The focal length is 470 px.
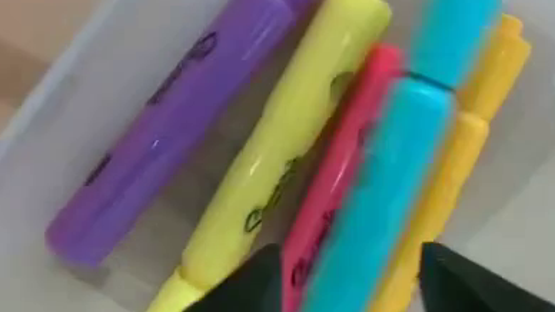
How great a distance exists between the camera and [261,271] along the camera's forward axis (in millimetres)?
87

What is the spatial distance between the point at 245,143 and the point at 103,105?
0.144 feet

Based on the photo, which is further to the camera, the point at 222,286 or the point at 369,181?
the point at 369,181

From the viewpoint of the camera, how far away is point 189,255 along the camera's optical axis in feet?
0.46

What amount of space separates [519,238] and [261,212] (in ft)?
0.31

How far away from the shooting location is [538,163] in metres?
0.15

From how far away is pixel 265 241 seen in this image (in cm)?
14.7

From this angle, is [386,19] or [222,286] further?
[386,19]

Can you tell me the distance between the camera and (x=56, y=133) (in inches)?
5.79

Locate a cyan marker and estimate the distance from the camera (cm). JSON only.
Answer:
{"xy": [391, 162], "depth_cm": 11.7}

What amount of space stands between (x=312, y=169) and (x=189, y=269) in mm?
47

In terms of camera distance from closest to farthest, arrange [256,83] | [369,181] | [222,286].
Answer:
1. [222,286]
2. [369,181]
3. [256,83]

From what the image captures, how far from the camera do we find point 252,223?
0.445 feet

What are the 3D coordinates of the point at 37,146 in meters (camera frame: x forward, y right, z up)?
(0.148, -0.072, 0.002)

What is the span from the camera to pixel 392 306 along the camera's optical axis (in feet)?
0.44

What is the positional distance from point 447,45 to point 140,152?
0.09 m

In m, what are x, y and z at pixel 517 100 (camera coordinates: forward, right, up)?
(0.149, 0.079, 0.018)

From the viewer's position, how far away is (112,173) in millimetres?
132
